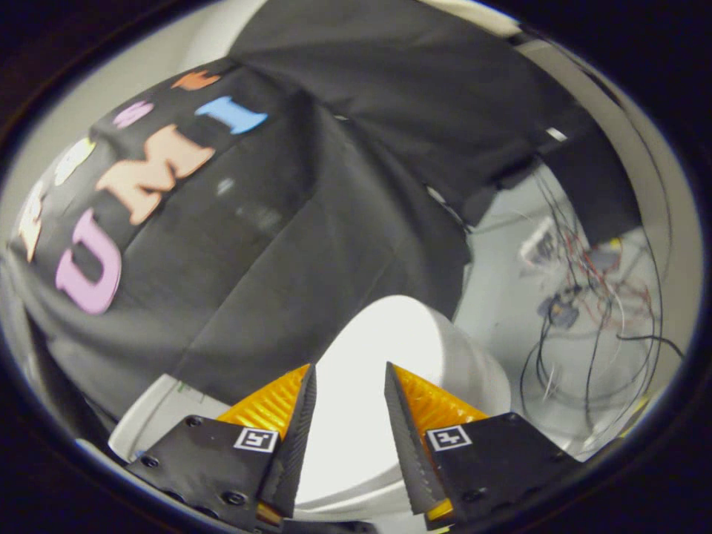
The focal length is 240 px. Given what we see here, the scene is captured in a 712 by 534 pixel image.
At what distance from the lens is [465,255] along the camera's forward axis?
1018mm

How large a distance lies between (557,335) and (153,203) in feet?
3.80

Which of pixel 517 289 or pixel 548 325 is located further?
pixel 517 289

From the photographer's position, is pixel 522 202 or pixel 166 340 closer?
pixel 166 340

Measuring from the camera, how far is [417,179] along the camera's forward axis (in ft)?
3.03

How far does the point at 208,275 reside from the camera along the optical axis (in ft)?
1.92

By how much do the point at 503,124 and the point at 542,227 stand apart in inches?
19.14

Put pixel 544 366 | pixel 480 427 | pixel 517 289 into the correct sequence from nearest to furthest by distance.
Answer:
pixel 480 427 < pixel 544 366 < pixel 517 289

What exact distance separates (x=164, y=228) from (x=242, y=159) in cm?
35.2

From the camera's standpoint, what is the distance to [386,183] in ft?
2.78

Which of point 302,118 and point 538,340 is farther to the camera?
point 302,118

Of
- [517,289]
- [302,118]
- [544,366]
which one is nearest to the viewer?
[544,366]

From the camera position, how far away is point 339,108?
76.6 cm

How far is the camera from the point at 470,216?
1040 mm

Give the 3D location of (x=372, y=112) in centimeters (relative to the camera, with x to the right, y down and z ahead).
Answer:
(6.6, -67.9, 74.8)

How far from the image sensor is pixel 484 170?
0.89 m

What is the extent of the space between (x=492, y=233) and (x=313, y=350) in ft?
2.94

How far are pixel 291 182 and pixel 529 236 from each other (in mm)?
845

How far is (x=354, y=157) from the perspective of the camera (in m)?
0.82

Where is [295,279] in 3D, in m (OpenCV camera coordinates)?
(-0.178, 0.043, 0.699)

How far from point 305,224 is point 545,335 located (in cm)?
76.7

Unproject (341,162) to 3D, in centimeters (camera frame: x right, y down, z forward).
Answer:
(-5.1, -43.5, 81.0)

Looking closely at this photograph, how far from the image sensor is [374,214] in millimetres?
833
